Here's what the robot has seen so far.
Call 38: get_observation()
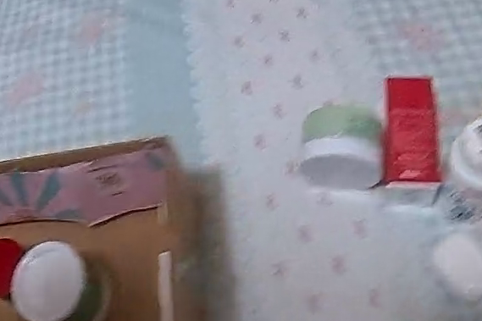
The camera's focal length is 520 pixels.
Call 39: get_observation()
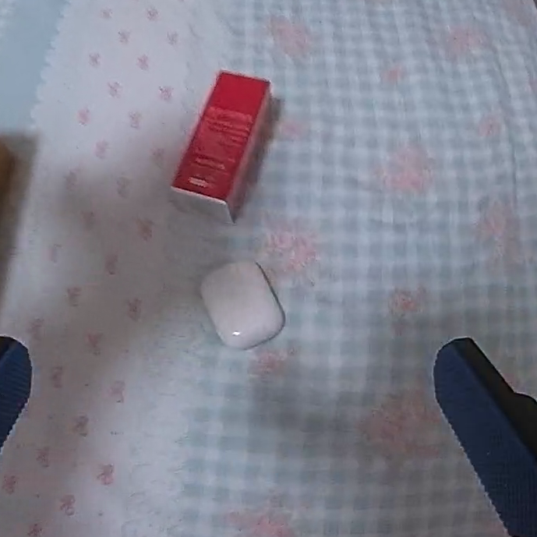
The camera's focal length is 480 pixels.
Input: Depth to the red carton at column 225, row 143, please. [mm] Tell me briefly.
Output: The red carton at column 225, row 143 appears at a camera distance of 327mm.
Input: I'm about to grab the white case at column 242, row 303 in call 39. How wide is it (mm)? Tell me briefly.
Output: The white case at column 242, row 303 in call 39 measures 47mm across.
